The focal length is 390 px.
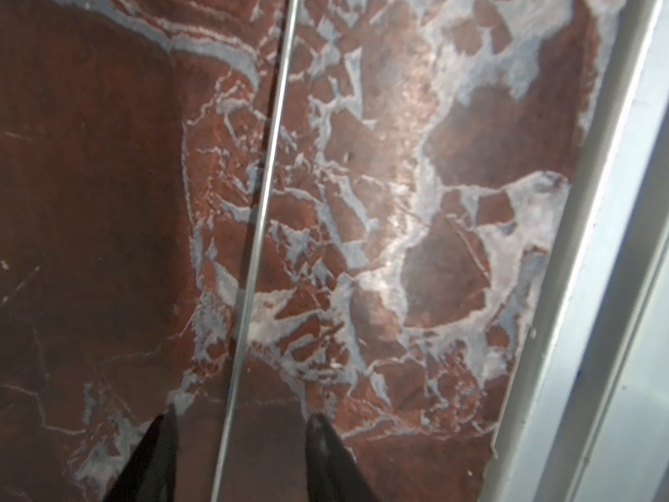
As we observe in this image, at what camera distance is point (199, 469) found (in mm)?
113

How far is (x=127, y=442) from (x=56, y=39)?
10.0cm

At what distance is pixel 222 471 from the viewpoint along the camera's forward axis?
0.374 ft

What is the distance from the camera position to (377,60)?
0.084 meters

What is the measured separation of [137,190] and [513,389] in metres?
0.105

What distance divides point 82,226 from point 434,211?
0.083m

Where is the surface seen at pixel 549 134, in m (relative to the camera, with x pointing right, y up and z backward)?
(0.044, 0.024, -0.096)

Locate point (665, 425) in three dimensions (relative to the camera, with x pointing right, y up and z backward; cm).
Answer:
(8.0, -4.0, -12.6)

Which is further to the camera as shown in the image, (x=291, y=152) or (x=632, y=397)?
(x=632, y=397)

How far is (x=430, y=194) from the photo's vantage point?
96 millimetres

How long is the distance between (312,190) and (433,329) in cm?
4.5

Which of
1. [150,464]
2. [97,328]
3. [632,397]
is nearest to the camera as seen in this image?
[150,464]

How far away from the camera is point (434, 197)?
9.7 cm

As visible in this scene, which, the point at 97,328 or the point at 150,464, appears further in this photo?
the point at 97,328

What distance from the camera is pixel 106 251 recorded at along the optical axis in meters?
0.088

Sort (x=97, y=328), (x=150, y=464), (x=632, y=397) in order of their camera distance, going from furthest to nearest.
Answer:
(x=632, y=397), (x=97, y=328), (x=150, y=464)

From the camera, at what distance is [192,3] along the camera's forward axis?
0.074 m

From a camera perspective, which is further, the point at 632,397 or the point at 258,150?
the point at 632,397

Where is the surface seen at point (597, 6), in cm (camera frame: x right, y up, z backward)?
(5.0, 4.6, -8.9)

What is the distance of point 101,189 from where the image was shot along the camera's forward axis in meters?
0.083

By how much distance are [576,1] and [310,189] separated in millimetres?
62

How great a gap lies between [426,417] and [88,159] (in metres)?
0.106

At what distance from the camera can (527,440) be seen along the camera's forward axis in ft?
0.403
